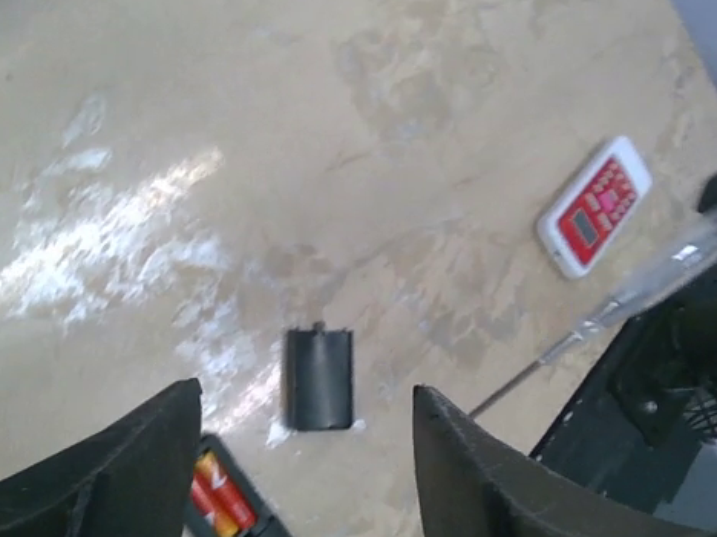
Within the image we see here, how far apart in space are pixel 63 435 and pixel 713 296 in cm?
51.9

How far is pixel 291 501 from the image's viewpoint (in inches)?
12.38

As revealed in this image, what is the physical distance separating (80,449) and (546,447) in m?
0.376

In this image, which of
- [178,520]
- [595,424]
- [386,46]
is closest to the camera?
[178,520]

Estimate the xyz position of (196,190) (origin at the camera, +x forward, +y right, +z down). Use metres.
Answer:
(0.316, -0.086, -0.041)

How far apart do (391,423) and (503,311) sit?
11.9 cm

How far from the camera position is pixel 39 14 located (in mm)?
288

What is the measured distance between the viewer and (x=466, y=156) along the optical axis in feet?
1.381

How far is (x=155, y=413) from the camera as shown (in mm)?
114

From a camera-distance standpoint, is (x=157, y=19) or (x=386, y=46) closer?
(x=157, y=19)

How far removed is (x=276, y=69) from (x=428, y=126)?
4.37 inches

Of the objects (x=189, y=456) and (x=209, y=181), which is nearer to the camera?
(x=189, y=456)

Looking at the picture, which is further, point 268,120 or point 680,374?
point 680,374

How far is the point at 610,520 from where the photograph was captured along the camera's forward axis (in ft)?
0.222

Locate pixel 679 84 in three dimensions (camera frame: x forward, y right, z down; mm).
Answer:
(580, 304, -174)

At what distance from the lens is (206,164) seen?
1.053ft

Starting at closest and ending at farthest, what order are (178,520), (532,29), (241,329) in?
(178,520)
(241,329)
(532,29)

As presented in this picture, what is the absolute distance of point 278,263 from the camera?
1.094 feet

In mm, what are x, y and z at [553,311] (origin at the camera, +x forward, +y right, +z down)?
(442, 143, 32)

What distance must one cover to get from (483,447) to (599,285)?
1.348ft

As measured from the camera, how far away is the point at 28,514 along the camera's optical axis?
6.7 centimetres

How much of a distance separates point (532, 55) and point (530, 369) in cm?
24.2

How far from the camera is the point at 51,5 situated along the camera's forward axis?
292 mm
